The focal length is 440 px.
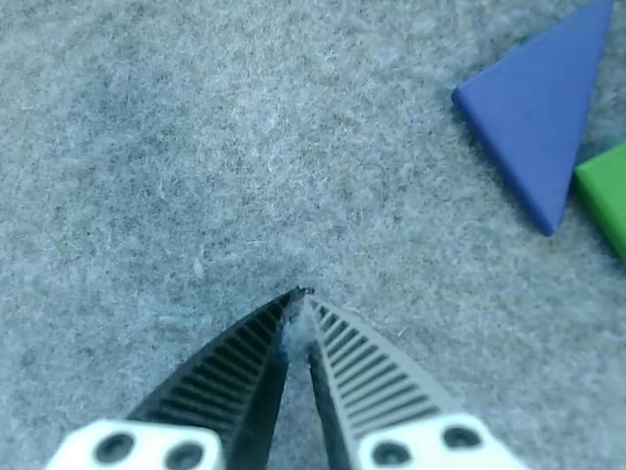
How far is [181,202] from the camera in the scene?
143 millimetres

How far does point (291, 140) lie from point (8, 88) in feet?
0.371

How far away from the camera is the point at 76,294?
0.150m

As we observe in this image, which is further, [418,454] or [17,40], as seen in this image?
[17,40]

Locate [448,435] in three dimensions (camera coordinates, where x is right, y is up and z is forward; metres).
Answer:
(0.023, -0.033, 0.075)

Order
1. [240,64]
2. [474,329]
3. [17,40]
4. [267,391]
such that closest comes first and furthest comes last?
[267,391] < [474,329] < [240,64] < [17,40]

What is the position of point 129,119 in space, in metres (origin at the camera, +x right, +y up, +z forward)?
(-0.062, 0.039, 0.150)

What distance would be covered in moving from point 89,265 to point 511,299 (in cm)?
13.2

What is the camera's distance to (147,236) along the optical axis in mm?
146

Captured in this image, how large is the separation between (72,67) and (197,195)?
0.069m

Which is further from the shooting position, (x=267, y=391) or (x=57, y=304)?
(x=57, y=304)

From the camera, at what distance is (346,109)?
0.434 feet

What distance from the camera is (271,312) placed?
0.115m

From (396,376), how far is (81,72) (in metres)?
0.147

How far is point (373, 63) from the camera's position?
0.131m

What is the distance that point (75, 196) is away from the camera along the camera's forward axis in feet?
0.503

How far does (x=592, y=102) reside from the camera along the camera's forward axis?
116 millimetres

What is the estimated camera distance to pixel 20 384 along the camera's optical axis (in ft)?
0.502

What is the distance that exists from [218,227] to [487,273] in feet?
0.264

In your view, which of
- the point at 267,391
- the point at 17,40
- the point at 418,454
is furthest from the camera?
the point at 17,40

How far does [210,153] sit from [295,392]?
78 millimetres

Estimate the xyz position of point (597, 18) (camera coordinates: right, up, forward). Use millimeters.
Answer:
(71, 54, 110)

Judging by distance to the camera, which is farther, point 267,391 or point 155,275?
point 155,275
